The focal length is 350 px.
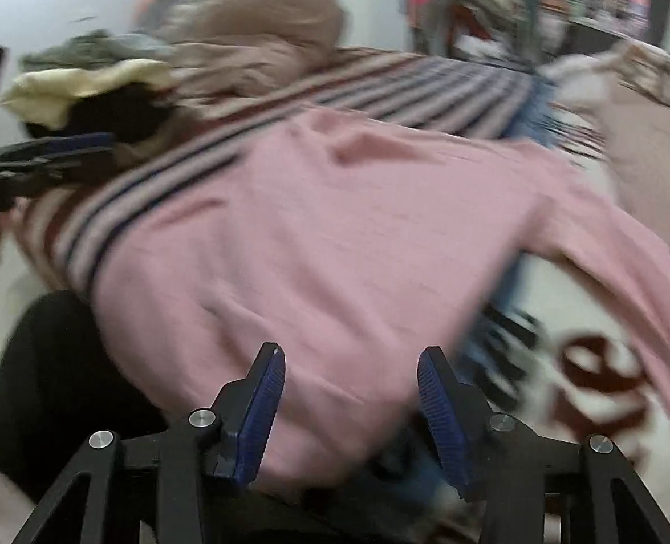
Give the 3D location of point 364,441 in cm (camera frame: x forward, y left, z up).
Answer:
(15.8, -1.4, -8.3)

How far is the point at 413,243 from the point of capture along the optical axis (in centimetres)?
25.8

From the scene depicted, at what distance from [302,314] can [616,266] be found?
23.0 cm

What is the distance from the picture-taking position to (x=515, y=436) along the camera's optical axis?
0.217ft

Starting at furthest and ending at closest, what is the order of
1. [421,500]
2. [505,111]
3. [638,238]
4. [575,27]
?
[575,27], [505,111], [638,238], [421,500]

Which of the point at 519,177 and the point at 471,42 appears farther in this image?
the point at 471,42

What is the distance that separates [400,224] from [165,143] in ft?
1.244

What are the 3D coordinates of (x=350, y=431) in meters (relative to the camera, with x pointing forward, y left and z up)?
(0.159, -0.007, -0.078)

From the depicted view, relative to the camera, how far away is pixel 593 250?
223 mm

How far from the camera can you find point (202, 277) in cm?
23.9

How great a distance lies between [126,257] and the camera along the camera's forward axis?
0.889ft

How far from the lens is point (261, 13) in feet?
2.191

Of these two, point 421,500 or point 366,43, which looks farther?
point 366,43

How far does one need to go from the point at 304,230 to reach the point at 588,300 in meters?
0.225

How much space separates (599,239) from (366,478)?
25.1 cm

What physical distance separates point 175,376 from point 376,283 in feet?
0.482

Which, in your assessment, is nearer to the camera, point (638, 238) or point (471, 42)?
point (638, 238)

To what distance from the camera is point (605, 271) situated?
20.3 cm

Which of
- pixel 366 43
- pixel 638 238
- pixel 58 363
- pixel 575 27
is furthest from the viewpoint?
pixel 366 43

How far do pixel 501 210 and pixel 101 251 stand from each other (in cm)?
37.1

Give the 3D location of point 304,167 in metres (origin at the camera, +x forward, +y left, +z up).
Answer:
(0.344, 0.032, 0.106)

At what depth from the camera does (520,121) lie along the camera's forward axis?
55.1 centimetres

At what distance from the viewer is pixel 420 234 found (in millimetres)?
270
